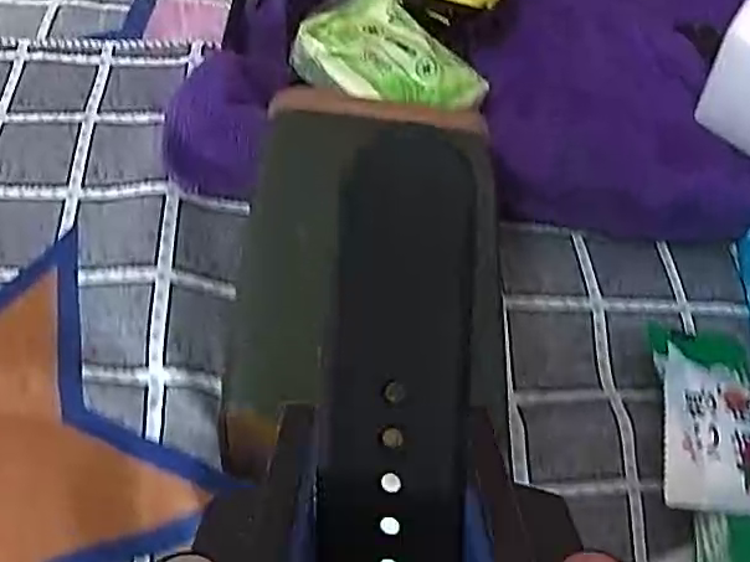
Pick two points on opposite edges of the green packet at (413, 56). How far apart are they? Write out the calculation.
Real span ≈ 8.2 cm
Opposite edges: (302, 24), (482, 77)
Span in pixels = √((482 - 302)² + (77 - 24)²) = 188 px
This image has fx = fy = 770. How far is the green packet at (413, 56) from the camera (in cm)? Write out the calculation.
Depth = focal length × real span / span in pixels = 770 × 8.2 / 188 = 33.6 cm
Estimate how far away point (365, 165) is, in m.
0.10
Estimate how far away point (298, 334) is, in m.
0.20
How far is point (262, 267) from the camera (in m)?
0.22
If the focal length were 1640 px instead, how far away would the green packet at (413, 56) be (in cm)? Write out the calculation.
Depth = focal length × real span / span in pixels = 1640 × 8.2 / 188 = 71.5 cm
